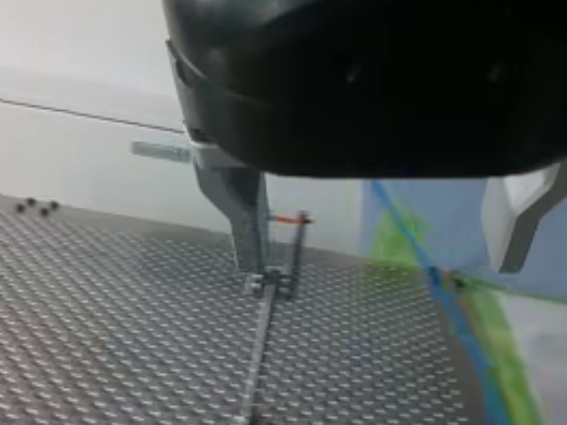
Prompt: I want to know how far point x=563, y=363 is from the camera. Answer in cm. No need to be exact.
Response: 66 cm

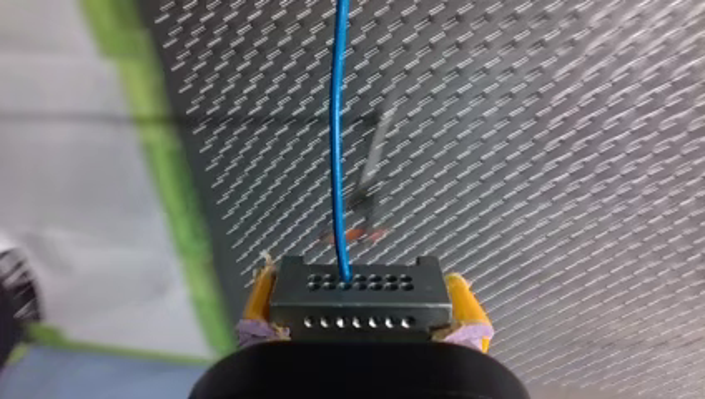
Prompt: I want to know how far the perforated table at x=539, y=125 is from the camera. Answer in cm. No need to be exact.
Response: 40 cm

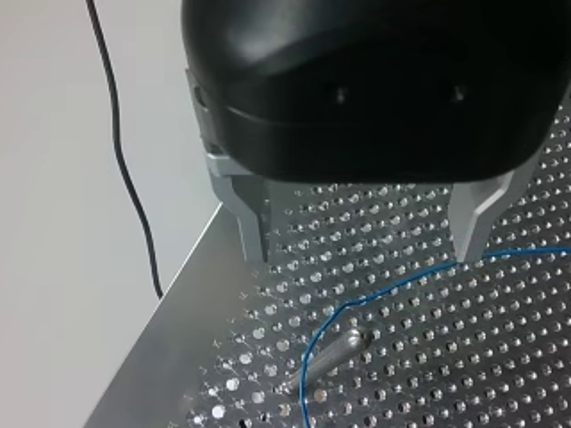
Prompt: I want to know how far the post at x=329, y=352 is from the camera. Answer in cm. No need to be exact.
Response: 28 cm

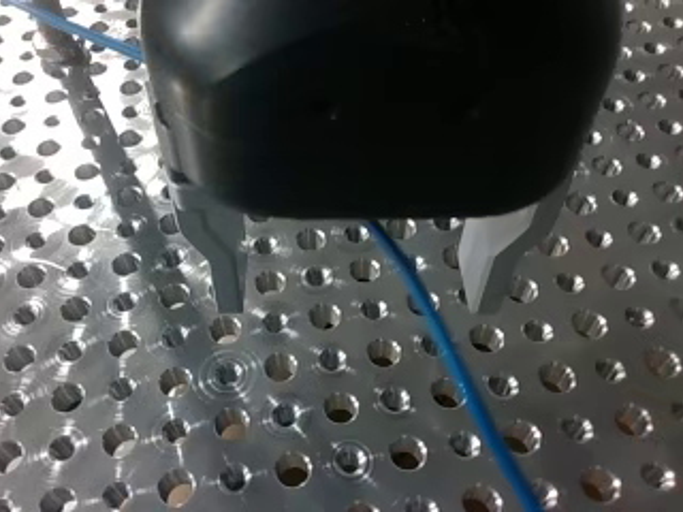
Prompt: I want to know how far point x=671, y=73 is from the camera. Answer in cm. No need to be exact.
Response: 25 cm

